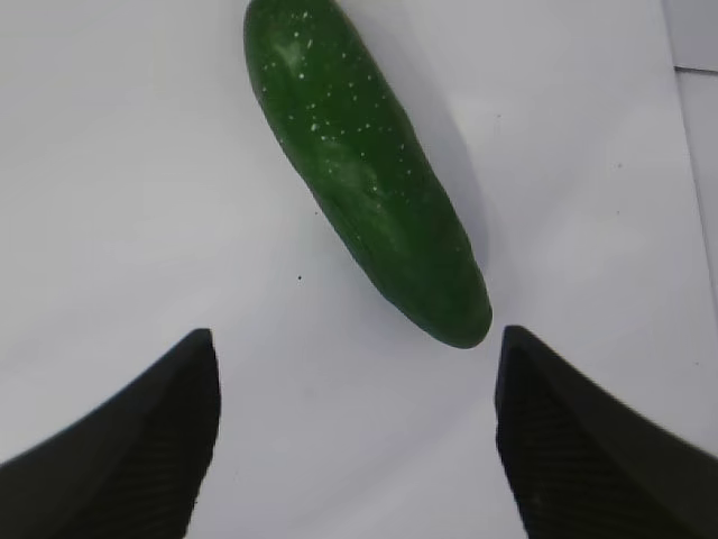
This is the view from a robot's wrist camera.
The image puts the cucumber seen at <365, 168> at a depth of 21.2 cm.
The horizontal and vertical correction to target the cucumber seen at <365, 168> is 0.5 cm right and 1.4 cm up.
